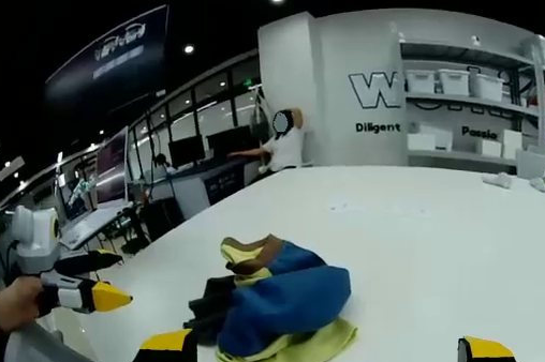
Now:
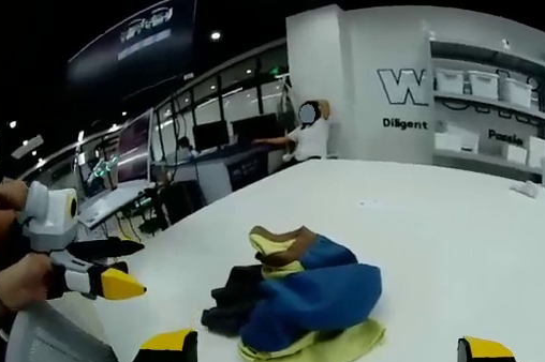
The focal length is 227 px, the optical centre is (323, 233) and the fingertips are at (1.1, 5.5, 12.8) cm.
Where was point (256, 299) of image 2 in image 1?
[229, 307]
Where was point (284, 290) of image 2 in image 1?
[254, 296]
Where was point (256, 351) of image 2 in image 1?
[232, 357]
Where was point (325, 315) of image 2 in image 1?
[295, 318]
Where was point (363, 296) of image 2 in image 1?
[331, 297]
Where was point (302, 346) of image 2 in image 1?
[275, 350]
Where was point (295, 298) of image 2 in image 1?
[264, 303]
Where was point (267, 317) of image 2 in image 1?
[240, 323]
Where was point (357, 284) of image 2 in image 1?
[325, 286]
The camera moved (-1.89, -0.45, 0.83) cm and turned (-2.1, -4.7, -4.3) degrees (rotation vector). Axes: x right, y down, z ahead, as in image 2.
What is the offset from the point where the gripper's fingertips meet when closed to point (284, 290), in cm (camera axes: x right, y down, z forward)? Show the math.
In image 1: (254, 296)
Lens distortion: too large to triangulate
Estimated depth ≈ 20.7 cm
Right of the camera ≈ -3.6 cm
Down from the camera ≈ 5.4 cm
Offset = (right, down, depth) − fingertips = (-3.6, 5.4, 20.7) − (1.1, 5.5, 12.8) = (-4.7, -0.1, 7.9) cm
Between the fingers? no
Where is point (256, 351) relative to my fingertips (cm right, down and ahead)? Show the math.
In image 1: (232, 357)
Lens distortion: too large to triangulate
Estimated depth ≈ 19.3 cm
Right of the camera ≈ -6.5 cm
Down from the camera ≈ 11.6 cm
Offset = (right, down, depth) − fingertips = (-6.5, 11.6, 19.3) − (1.1, 5.5, 12.8) = (-7.6, 6.1, 6.5) cm
Between the fingers? no
